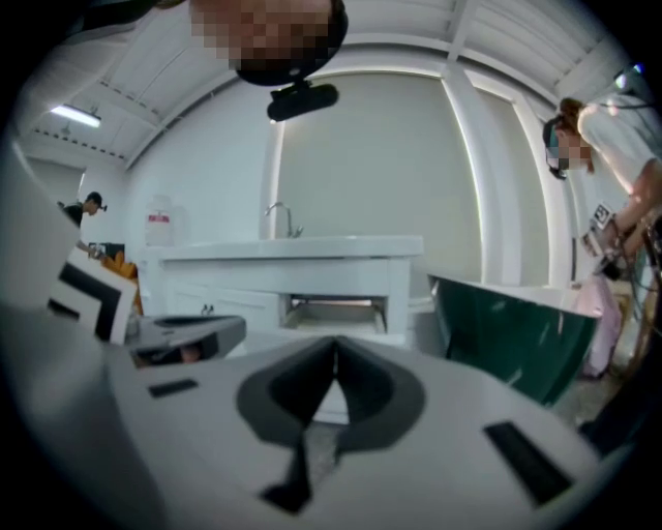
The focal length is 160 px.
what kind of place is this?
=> it's an indoor room with white walls, a white beamed ceiling and a sink counter.
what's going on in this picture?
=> a fisheye view past a gripper shows a bright white room with a sink counter, a green tub-like object and a few people around, some wearing gear on their heads.
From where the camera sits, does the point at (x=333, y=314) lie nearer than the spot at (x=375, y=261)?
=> nope
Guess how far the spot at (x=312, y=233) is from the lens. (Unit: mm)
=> 1064
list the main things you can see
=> gripper, sink counter, faucet, green tub-like object, people, covered windows, ceiling light
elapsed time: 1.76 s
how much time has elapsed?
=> 1.76 s
